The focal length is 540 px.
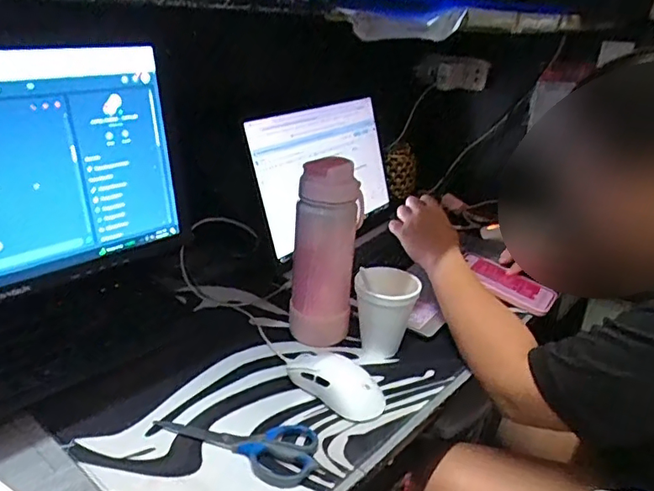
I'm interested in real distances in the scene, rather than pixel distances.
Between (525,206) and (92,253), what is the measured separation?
0.872m

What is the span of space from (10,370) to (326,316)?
1.144ft

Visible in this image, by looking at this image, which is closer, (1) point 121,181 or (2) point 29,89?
(2) point 29,89

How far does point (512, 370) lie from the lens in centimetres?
61.5

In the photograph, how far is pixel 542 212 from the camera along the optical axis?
1.133 meters

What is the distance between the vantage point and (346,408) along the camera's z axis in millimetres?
563

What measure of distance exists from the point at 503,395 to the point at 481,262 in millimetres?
330

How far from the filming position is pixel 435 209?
0.796 meters

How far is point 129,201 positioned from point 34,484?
0.316m

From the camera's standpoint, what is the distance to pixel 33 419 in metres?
0.524

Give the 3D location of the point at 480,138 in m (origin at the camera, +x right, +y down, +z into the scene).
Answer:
(0.458, -0.320, 1.604)

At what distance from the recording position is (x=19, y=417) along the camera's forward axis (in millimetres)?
524

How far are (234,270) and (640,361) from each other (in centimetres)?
54.1

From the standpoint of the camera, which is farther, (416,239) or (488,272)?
(488,272)

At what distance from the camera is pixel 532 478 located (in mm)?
668

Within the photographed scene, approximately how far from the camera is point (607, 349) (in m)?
0.556

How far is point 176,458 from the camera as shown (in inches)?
19.39

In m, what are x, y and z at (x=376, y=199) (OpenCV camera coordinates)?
(0.099, -0.092, 1.080)

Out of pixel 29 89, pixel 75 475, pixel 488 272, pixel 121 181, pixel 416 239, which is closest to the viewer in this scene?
pixel 75 475

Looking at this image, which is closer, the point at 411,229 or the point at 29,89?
the point at 29,89

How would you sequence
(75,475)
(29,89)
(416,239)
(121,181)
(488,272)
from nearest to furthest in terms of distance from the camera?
(75,475), (29,89), (121,181), (416,239), (488,272)

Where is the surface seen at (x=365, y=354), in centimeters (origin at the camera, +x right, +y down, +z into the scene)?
(4.8, 13.6, 67.3)
